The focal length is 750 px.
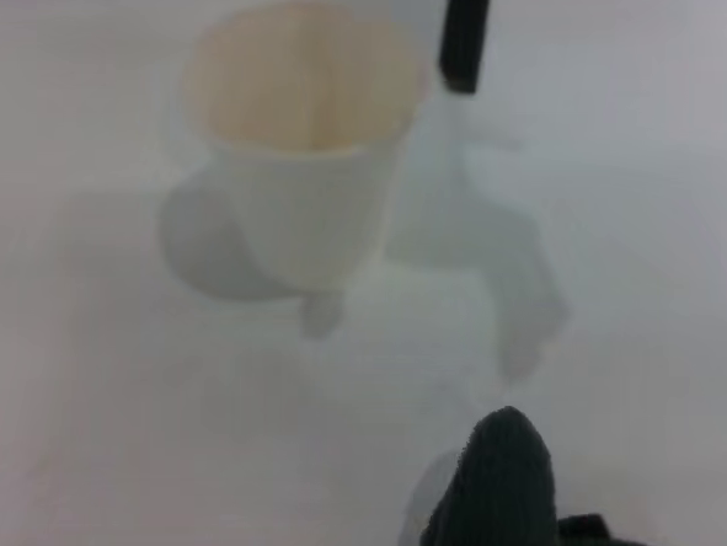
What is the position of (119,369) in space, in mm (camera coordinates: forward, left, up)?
(246, 80, -32)

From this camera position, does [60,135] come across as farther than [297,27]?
Yes

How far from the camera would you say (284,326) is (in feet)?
0.846

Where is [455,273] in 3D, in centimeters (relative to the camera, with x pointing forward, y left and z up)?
(27.4, -3.4, 0.0)

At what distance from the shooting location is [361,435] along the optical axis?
23.6cm

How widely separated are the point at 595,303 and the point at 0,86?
0.850ft

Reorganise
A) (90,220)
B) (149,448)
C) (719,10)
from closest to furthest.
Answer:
1. (149,448)
2. (90,220)
3. (719,10)

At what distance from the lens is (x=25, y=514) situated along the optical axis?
21.8 cm

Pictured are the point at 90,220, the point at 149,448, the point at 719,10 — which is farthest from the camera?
the point at 719,10

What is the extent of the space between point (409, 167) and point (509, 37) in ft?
0.316

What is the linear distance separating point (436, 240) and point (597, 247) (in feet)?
0.196

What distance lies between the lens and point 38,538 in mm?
214

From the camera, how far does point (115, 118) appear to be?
0.312 meters

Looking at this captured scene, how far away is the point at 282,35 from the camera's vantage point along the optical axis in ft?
0.775

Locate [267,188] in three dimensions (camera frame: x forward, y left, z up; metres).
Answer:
(0.219, 0.028, 0.025)

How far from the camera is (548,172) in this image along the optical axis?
30.4cm

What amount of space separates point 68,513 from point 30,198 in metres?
0.126

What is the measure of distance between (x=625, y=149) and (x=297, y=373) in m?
0.168

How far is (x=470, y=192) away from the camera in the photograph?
0.973ft

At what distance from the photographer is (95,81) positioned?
0.324 meters

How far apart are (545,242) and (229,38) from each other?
13.6cm

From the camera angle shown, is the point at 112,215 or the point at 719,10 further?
the point at 719,10
